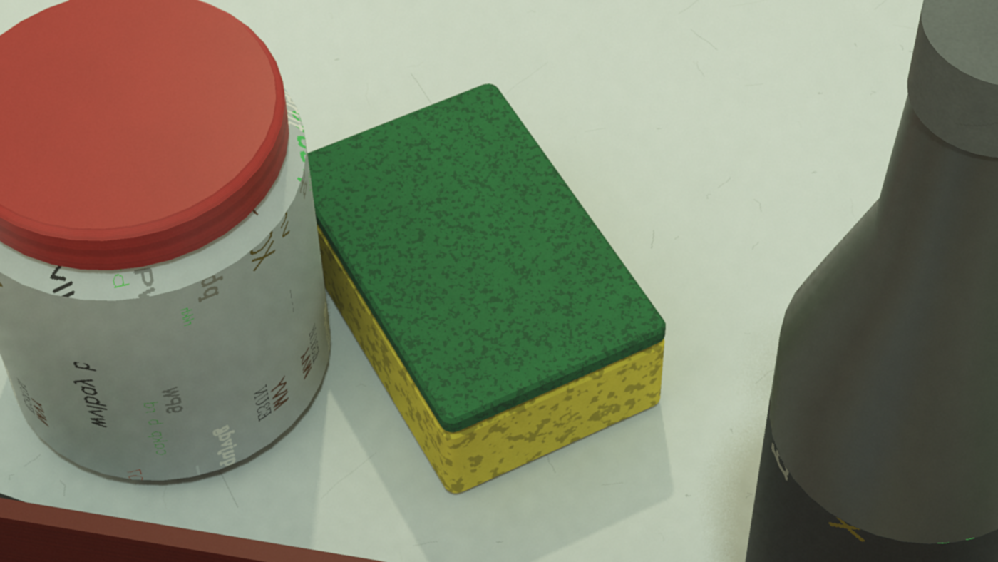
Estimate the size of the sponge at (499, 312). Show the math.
True span ~ 10.6 cm
Endpoints: (386, 122), (576, 440)
Apparent span = sqrt((576 - 386)**2 + (440 - 122)**2) = 370 px
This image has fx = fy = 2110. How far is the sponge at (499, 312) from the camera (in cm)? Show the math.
Distance from the camera = focal length * true span / apparent span = 2110 * 10.6 / 370 = 60.4 cm
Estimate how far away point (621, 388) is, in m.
0.56
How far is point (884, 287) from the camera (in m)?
0.39
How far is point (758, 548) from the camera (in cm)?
46.9
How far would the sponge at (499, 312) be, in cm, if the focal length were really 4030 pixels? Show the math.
Distance from the camera = focal length * true span / apparent span = 4030 * 10.6 / 370 = 115.5 cm
